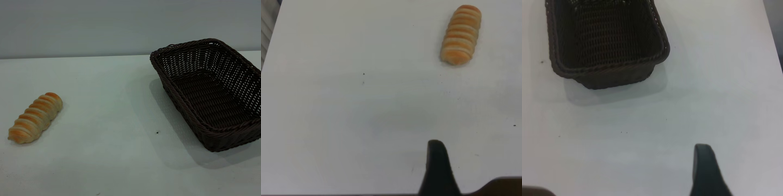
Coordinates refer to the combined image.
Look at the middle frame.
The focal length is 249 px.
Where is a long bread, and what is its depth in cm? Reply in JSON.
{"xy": [461, 34], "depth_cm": 49.9}
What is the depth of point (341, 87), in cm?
50.3
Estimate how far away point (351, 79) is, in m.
0.511
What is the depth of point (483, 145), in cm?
43.4
